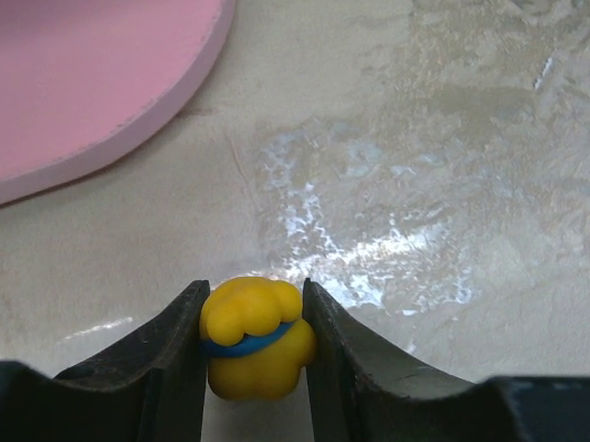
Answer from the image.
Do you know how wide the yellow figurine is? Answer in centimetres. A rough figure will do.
3
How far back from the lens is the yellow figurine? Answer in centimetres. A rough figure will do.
10
